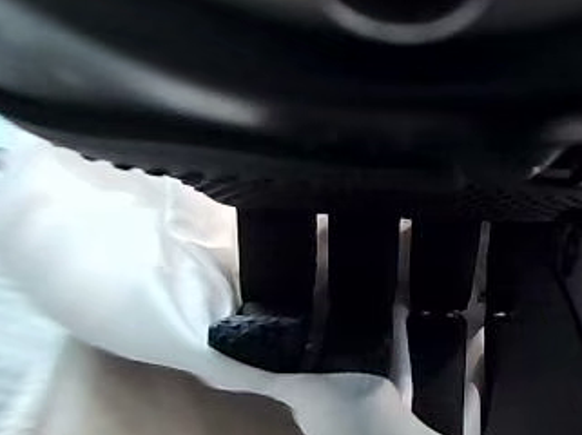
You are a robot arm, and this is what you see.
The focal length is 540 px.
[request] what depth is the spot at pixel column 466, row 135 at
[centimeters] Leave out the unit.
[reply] 5.3
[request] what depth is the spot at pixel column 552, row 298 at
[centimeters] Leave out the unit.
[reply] 5.7
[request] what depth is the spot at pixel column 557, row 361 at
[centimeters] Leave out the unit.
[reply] 5.3
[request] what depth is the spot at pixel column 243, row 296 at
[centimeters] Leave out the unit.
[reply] 11.6
